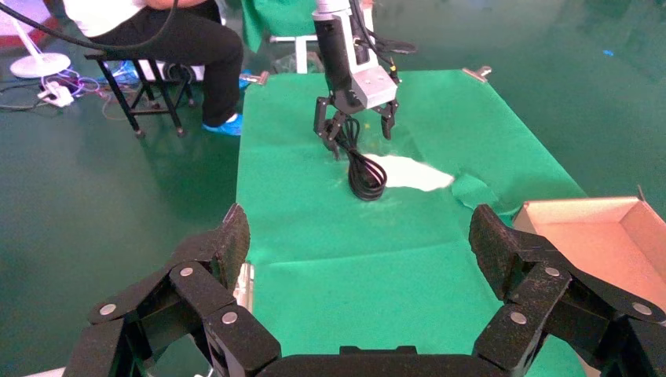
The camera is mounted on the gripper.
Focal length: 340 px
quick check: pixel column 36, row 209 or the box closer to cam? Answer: the box
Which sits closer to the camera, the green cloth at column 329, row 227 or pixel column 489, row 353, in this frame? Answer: pixel column 489, row 353
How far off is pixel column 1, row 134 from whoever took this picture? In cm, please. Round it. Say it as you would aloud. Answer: one hundred fifty-eight centimetres
